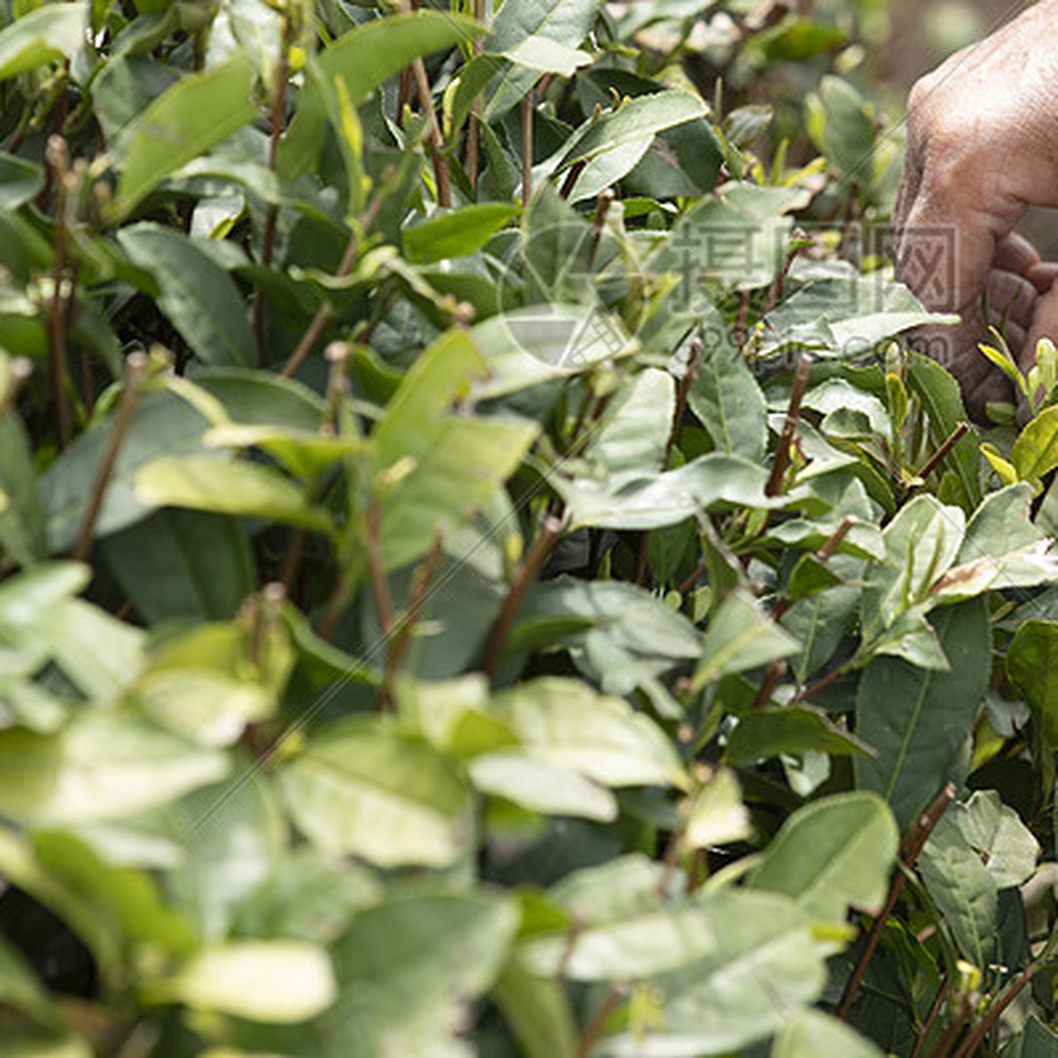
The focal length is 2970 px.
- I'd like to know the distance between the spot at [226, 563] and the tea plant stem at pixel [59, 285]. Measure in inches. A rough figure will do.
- 3 inches
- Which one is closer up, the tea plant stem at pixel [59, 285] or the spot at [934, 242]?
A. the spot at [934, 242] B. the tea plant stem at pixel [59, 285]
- B
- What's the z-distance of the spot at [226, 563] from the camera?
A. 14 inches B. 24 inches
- B
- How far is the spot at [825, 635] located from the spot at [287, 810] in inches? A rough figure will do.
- 6 inches
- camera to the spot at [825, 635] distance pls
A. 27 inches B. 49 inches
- A
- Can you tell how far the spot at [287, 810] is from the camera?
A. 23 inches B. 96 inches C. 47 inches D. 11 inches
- A
